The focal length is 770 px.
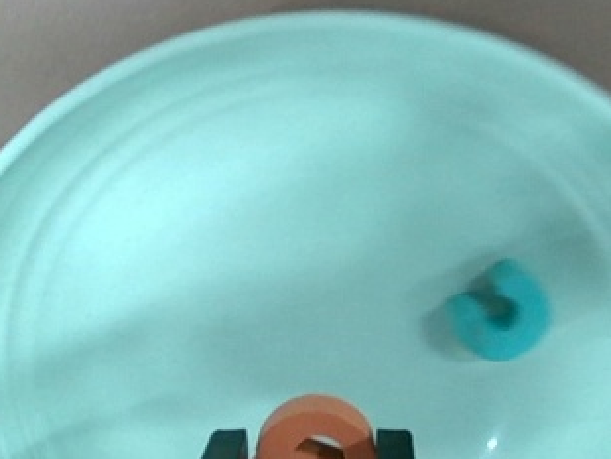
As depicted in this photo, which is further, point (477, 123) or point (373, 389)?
point (373, 389)

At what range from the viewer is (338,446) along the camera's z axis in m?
0.156

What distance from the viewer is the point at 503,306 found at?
188 millimetres

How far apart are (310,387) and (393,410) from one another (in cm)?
2.3

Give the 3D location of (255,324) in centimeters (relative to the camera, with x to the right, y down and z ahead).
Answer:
(-1.2, 2.3, 19.3)

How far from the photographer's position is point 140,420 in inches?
7.96

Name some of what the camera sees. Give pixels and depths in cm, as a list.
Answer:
- green plate (115, 219): 18.0 cm

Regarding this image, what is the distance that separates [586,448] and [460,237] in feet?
0.232

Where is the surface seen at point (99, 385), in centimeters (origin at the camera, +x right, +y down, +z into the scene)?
(-5.1, 3.9, 19.8)

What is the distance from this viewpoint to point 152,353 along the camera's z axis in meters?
0.196

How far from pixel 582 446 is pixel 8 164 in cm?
15.9

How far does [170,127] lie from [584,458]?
0.138 meters

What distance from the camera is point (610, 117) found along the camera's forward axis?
6.09 inches

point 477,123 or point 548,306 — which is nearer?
point 477,123

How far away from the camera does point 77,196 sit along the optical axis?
0.574ft

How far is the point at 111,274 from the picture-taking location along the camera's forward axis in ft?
0.613

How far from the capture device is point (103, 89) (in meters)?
0.158
